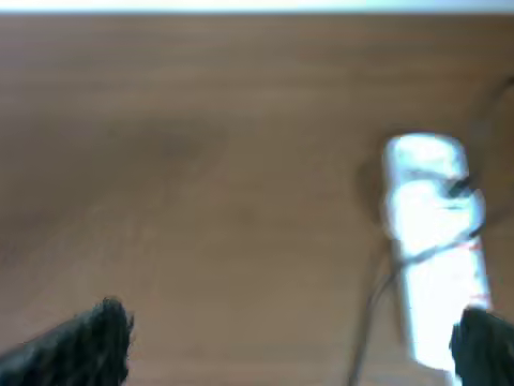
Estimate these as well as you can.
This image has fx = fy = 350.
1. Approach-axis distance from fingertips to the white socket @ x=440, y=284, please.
16.5 centimeters
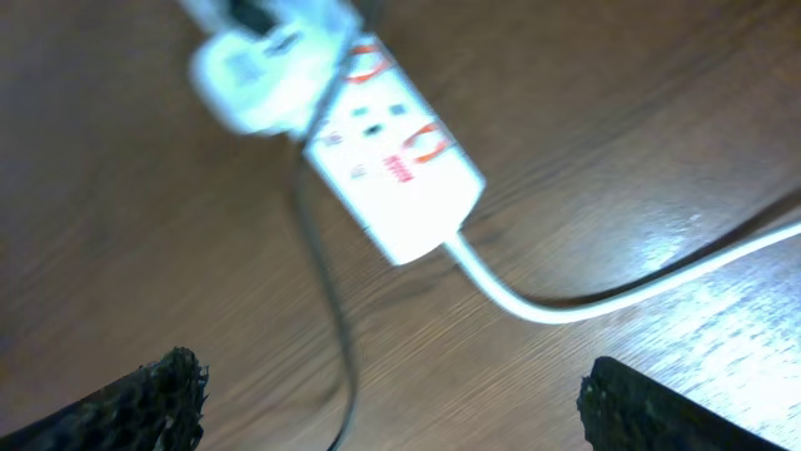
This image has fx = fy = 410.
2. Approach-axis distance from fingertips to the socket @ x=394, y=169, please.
14.8 centimeters
